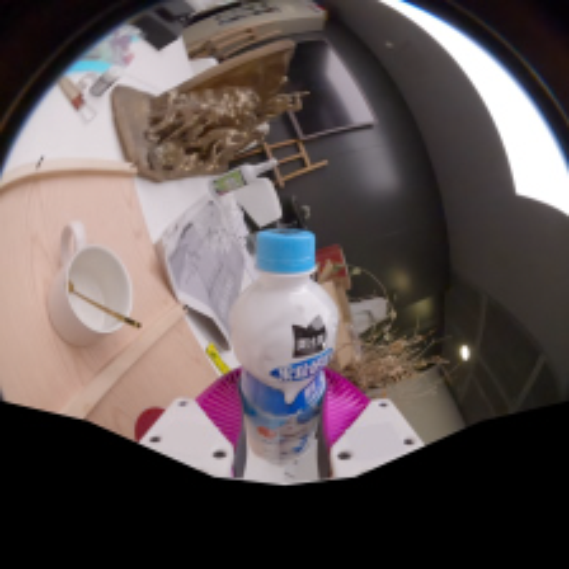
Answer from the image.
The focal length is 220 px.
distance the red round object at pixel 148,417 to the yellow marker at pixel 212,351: 215 mm
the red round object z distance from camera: 206 mm
